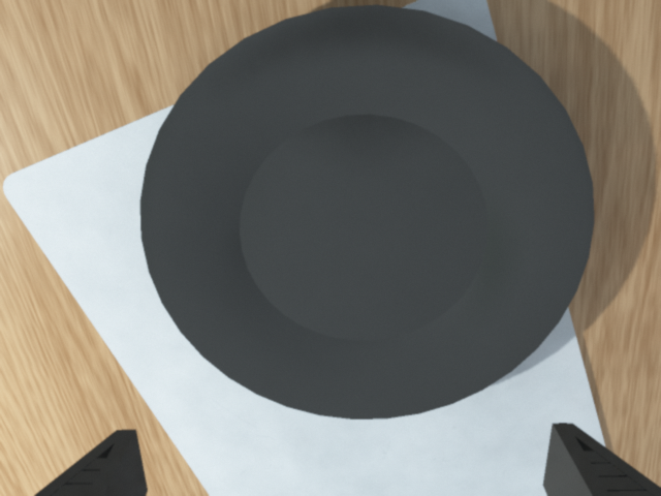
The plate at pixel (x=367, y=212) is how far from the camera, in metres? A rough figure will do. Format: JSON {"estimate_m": 0.28}
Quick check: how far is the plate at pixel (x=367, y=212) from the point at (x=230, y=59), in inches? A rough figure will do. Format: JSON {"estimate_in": 4}
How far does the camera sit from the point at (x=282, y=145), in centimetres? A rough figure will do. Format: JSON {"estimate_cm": 26}
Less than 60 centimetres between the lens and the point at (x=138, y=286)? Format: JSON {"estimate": true}
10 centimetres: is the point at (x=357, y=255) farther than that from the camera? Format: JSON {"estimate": true}
